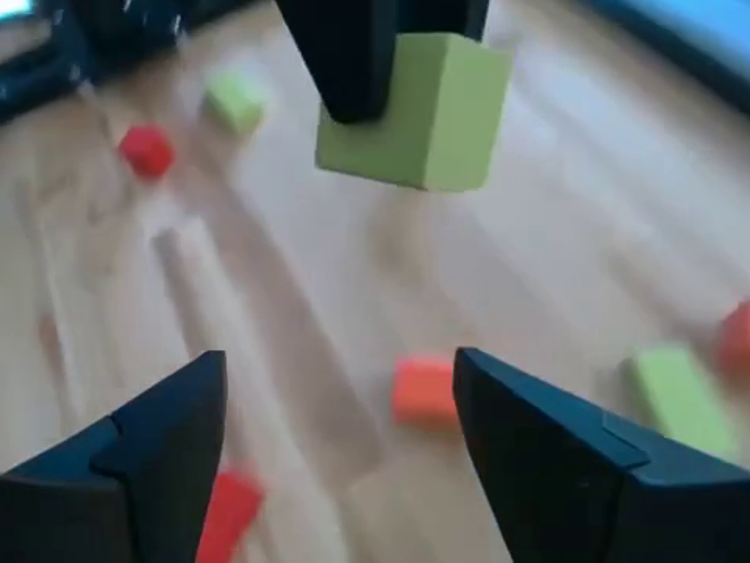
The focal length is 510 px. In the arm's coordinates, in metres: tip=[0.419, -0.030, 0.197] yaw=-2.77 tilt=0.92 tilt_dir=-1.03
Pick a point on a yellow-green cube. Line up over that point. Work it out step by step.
Yellow-green cube: at (422, 149)
Where the gripper would land: (399, 505)
Error right in the picture ≈ 0.021 m
Error up in the picture ≈ 0.046 m
Picture right, in the arm's axes = (cos(yaw), sin(yaw)) = (cos(-2.77), sin(-2.77)) = (-0.932, -0.363)
Picture up, in the arm's axes = (-sin(yaw), cos(yaw)) = (0.363, -0.932)
Move = error right × picture right + error up × picture up = 0.021 × (-0.932, -0.363) + 0.046 × (0.363, -0.932) = (-0.003, -0.050) m
New position = tip + move = (0.419, -0.030) + (-0.003, -0.050) = (0.416, -0.080) m
Distance to move = √((-0.003)² + (-0.050)²) = 0.050 m
Already lined up (within 0.02 m)? 0.050 ≥ 0.02, so no
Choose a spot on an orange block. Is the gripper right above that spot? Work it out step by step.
Orange block: at (422, 385)
Where the gripper would land: (399, 505)
Error right in the picture ≈ 0.019 m
Error up in the picture ≈ 0.057 m
Picture right, in the arm's axes = (cos(yaw), sin(yaw)) = (cos(-2.77), sin(-2.77)) = (-0.932, -0.363)
Picture up, in the arm's axes = (-sin(yaw), cos(yaw)) = (0.363, -0.932)
Move = error right × picture right + error up × picture up = 0.019 × (-0.932, -0.363) + 0.057 × (0.363, -0.932) = (0.003, -0.060) m
New position = tip + move = (0.419, -0.030) + (0.003, -0.060) = (0.422, -0.090) m
Distance to move = √(0.003² + (-0.060)²) = 0.060 m
Lined up (within 0.02 m)? 0.060 ≥ 0.02, so no
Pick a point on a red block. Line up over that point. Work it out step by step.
Red block: at (144, 146)
Where the gripper would land: (399, 505)
Error right in the picture ≈ -0.175 m
Error up in the picture ≈ 0.269 m
Picture right, in the arm's axes = (cos(yaw), sin(yaw)) = (cos(-2.77), sin(-2.77)) = (-0.932, -0.363)
Picture up, in the arm's axes = (-sin(yaw), cos(yaw)) = (0.363, -0.932)
Move = error right × picture right + error up × picture up = -0.175 × (-0.932, -0.363) + 0.269 × (0.363, -0.932) = (0.261, -0.187) m
New position = tip + move = (0.419, -0.030) + (0.261, -0.187) = (0.680, -0.217) m
Distance to move = √(0.261² + (-0.187)²) = 0.321 m
Already lined up (within 0.02 m)? 0.321 ≥ 0.02, so no
